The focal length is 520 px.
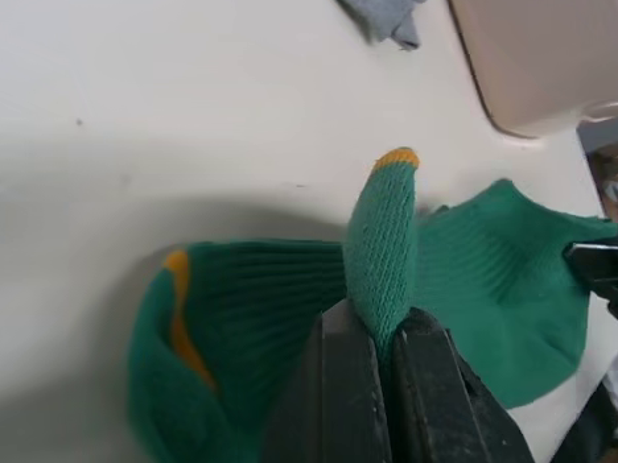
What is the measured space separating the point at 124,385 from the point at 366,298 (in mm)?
74

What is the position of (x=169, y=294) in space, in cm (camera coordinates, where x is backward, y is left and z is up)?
(-13.0, 3.5, -1.6)

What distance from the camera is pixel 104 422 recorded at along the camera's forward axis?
11.8 cm

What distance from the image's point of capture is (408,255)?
0.086 meters

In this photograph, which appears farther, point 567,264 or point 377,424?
point 567,264

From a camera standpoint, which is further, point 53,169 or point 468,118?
point 468,118

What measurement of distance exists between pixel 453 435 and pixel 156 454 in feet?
0.266

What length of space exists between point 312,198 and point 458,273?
0.065 meters

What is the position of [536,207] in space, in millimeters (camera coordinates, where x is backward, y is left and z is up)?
(-220, -97, 10)

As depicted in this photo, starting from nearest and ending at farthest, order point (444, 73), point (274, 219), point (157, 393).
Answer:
point (157, 393) → point (274, 219) → point (444, 73)

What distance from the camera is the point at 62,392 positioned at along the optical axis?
115mm

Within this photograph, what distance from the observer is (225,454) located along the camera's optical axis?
0.122 metres

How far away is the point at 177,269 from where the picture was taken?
13.3 centimetres

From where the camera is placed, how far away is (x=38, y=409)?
0.110 m

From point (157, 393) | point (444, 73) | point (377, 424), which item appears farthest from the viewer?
point (444, 73)

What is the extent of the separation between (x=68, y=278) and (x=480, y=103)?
367 mm

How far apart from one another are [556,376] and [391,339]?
168 millimetres

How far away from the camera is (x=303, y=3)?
0.832 ft

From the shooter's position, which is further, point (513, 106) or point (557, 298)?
point (513, 106)

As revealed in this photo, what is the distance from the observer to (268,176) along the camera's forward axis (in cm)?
19.7

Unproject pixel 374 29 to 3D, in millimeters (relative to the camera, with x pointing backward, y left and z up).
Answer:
(-287, -35, 109)

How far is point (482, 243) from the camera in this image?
0.212 metres

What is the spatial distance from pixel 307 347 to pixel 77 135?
4.02 inches
